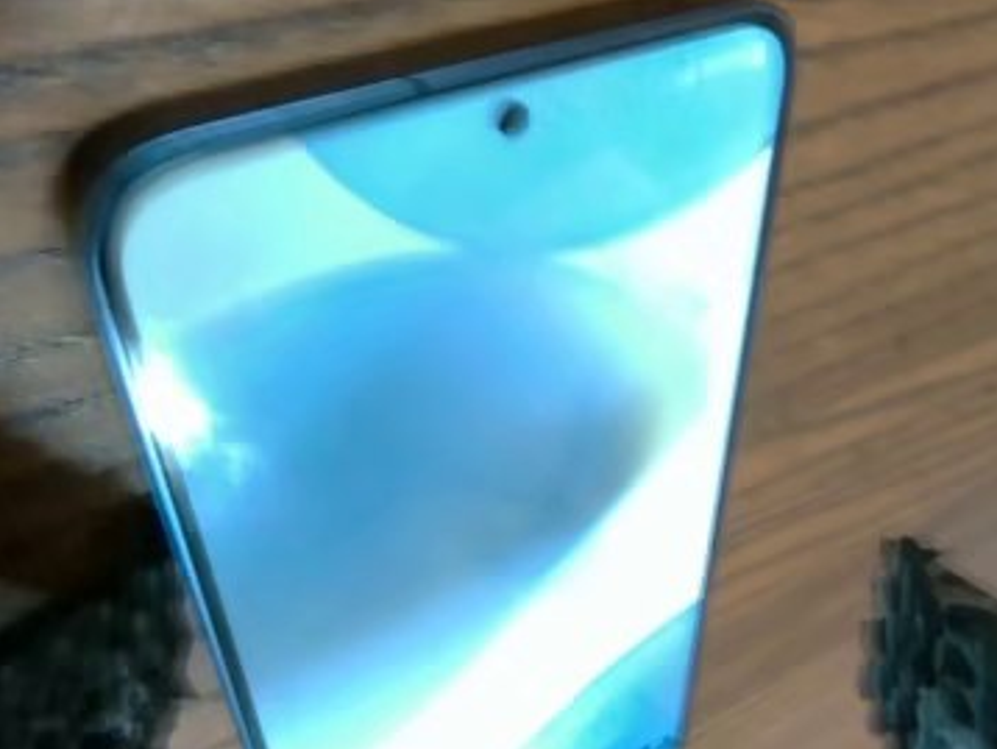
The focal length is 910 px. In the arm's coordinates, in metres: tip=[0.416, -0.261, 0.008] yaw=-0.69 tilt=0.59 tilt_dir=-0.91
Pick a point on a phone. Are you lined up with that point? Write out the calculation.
Phone: at (421, 260)
Where the gripper would land: (455, 509)
Error right in the picture ≈ -0.002 m
Error up in the picture ≈ 0.034 m
Picture right, in the arm's axes = (cos(yaw), sin(yaw)) = (cos(-0.69), sin(-0.69)) = (0.771, -0.637)
Picture up, in the arm's axes = (-sin(yaw), cos(yaw)) = (0.637, 0.771)
Move = error right · picture right + error up · picture up = -0.002 · (0.771, -0.637) + 0.034 · (0.637, 0.771) = (0.020, 0.027) m
Goal = tip + move = (0.416, -0.261) + (0.020, 0.027) = (0.436, -0.234) m
Length of the move = √(0.020² + 0.027²) = 0.034 m
Lined up (within 0.02 m)? 0.034 ≥ 0.02, so no
